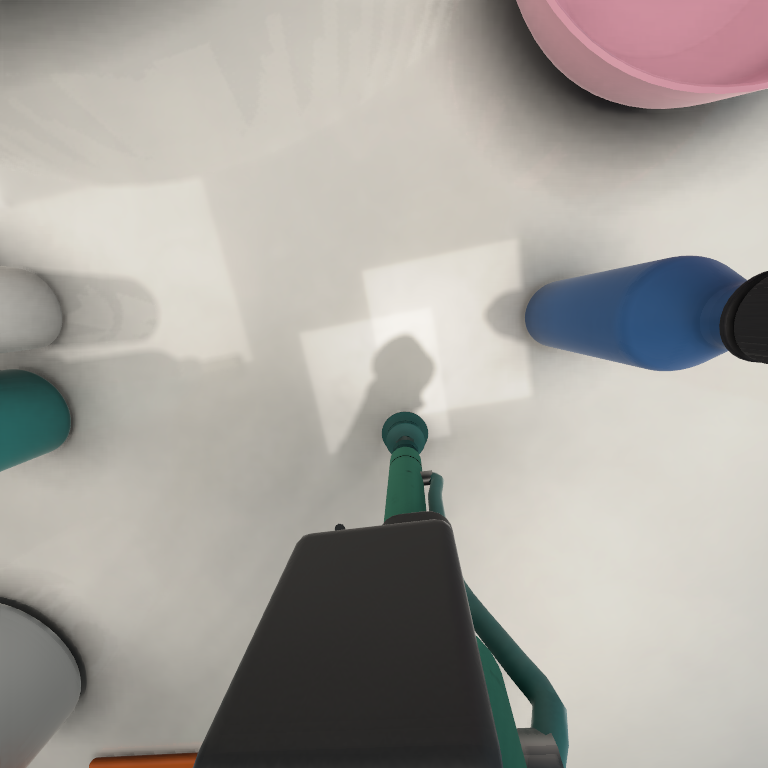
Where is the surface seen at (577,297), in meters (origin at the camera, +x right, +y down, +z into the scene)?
(0.086, -0.038, 0.135)

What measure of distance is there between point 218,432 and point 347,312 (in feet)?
0.429

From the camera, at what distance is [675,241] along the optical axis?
0.178 metres

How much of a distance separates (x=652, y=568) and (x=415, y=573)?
0.287m

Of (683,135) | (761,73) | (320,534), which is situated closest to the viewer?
(320,534)

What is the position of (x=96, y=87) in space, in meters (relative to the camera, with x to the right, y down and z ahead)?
(-0.168, -0.174, 0.178)

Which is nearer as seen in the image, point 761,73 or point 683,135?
point 761,73

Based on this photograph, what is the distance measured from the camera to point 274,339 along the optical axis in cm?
20.6

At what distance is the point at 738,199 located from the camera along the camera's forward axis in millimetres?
171

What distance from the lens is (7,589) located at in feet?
0.894

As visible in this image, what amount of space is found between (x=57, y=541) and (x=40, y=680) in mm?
115

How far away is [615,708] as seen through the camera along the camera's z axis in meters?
0.260

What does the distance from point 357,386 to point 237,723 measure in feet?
0.591

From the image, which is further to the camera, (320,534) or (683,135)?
(683,135)

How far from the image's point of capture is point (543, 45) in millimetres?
138

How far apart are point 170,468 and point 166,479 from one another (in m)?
0.011

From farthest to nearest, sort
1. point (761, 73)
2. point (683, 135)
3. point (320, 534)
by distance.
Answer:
point (683, 135) > point (761, 73) > point (320, 534)

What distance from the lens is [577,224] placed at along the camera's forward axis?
0.179 meters

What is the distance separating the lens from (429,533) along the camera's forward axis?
0.182ft

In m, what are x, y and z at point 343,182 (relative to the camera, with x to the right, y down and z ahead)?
(-0.024, -0.120, 0.181)

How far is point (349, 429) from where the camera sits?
0.217m

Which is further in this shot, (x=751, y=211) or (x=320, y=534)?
(x=751, y=211)

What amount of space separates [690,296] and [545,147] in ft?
0.438
